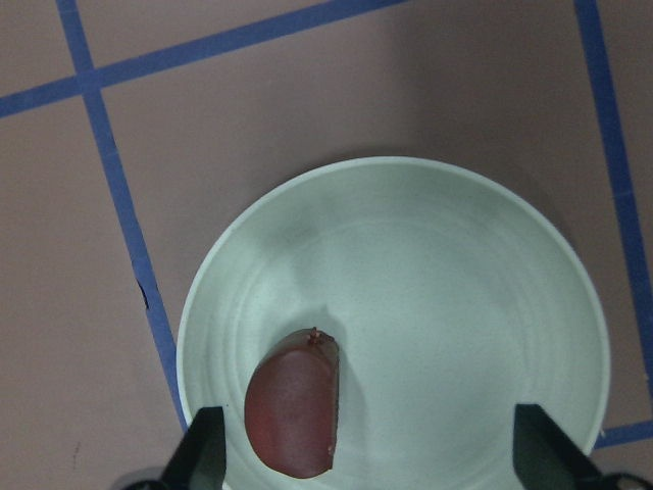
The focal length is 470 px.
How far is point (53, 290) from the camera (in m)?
0.250
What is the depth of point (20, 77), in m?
0.236
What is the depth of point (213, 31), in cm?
22.8
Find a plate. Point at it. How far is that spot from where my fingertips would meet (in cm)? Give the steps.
Where the fingertips would meet: at (365, 416), depth ≈ 16.0 cm
Plate: at (456, 301), depth ≈ 23.5 cm
Forward = object depth - fingertip depth = 23.5 - 16.0 = 7.5 cm
Right of the fingertips ≈ 5.1 cm
Down from the fingertips ≈ -3.0 cm
Distance = √(forward² + right² + down²) = √(7.5² + 5.1² + (-3.0)²) = 9.6 cm
